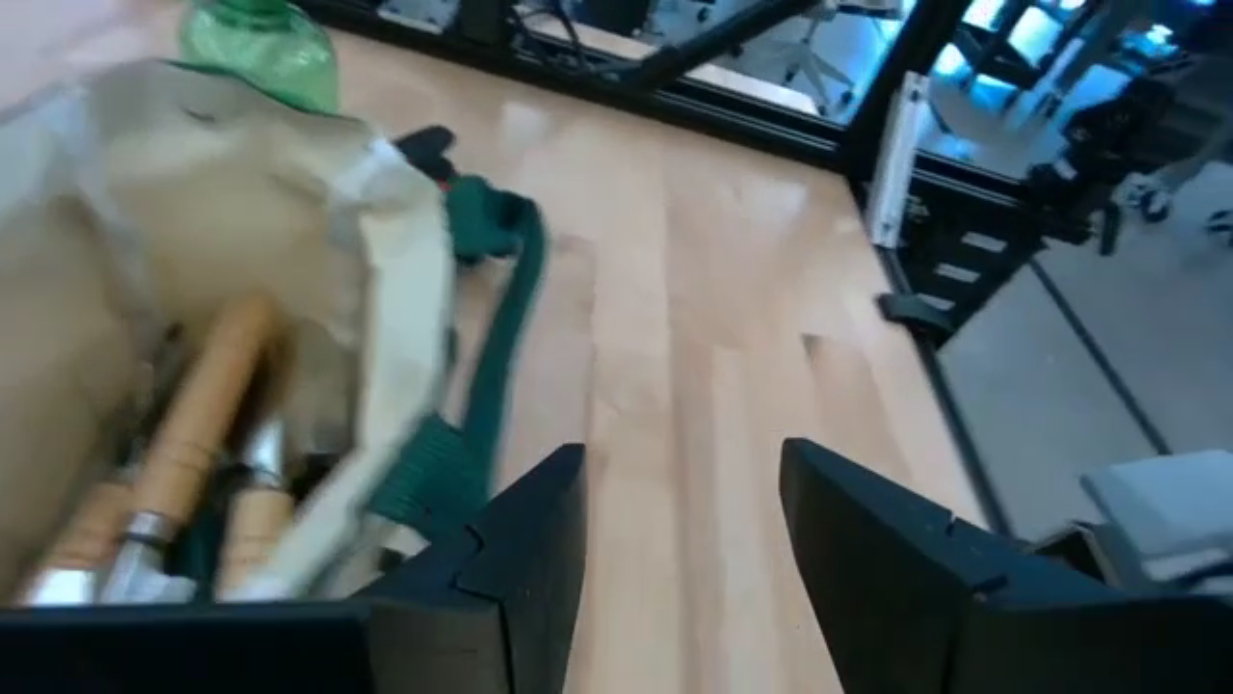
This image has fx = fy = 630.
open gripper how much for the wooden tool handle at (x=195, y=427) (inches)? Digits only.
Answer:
0.7
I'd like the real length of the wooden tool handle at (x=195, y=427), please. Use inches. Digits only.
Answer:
3.2
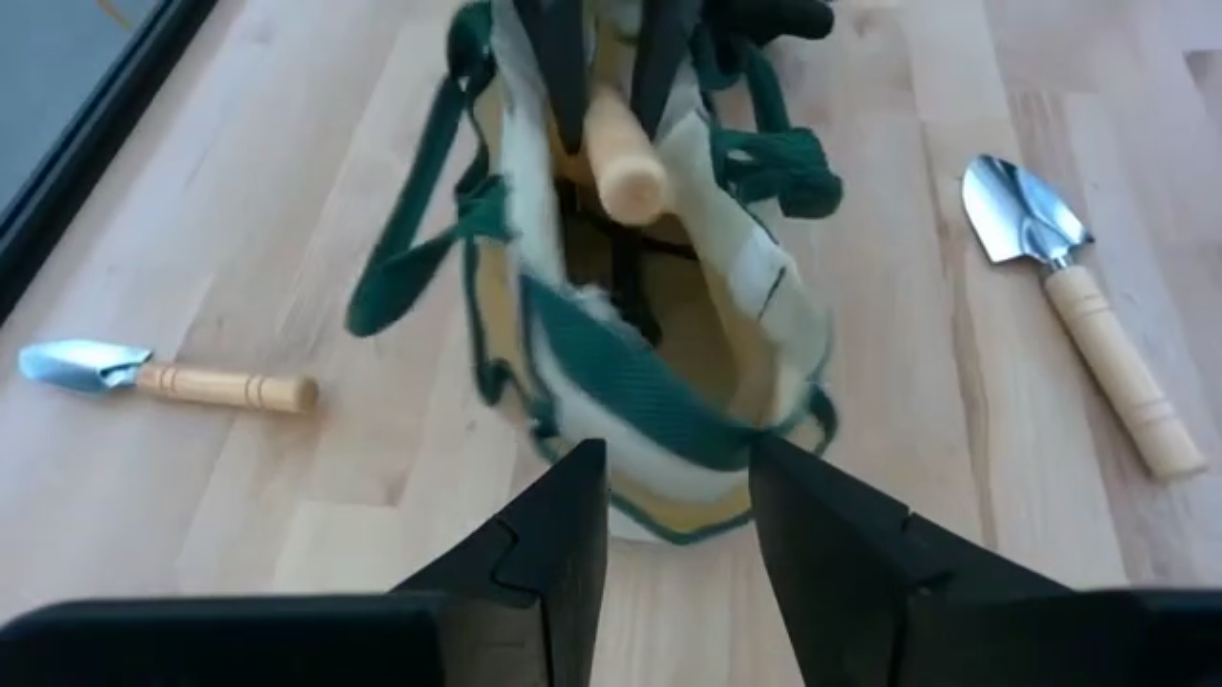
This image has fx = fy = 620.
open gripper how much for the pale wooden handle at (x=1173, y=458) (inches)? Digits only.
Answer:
0.7
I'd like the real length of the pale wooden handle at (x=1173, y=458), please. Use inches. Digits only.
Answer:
3.6
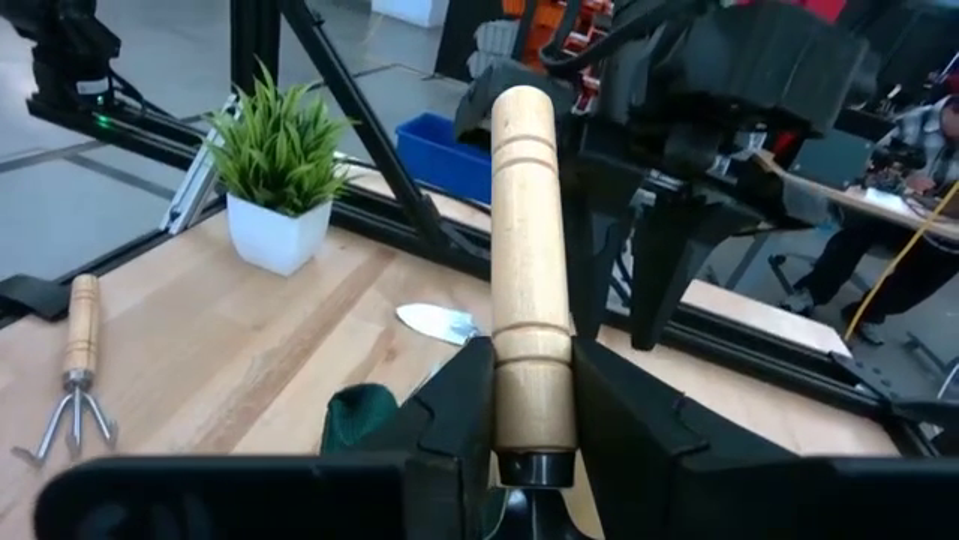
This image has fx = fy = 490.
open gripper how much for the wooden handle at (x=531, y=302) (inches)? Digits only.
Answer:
0.6
